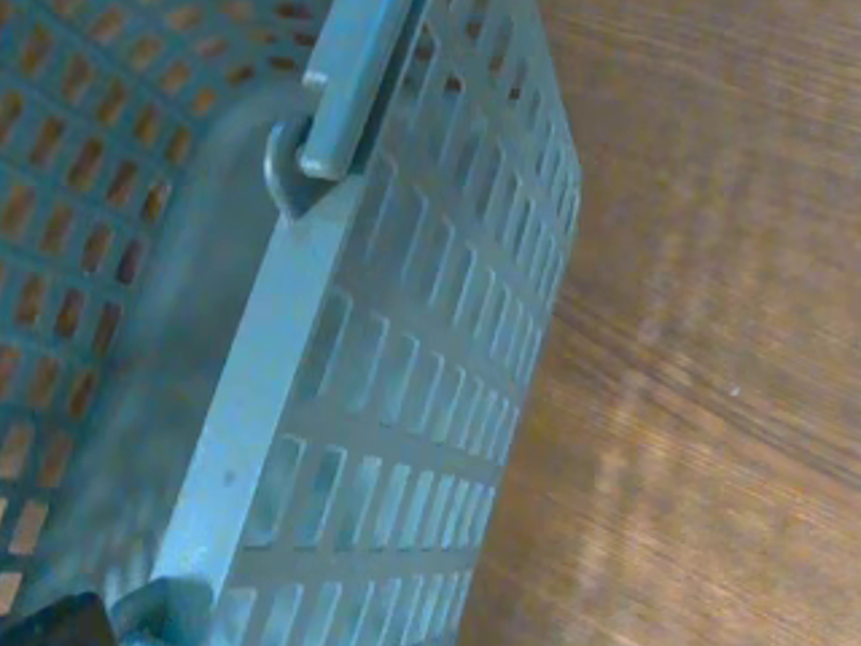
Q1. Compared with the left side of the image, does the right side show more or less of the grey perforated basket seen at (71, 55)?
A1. less

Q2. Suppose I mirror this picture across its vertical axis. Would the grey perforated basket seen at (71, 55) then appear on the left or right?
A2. right

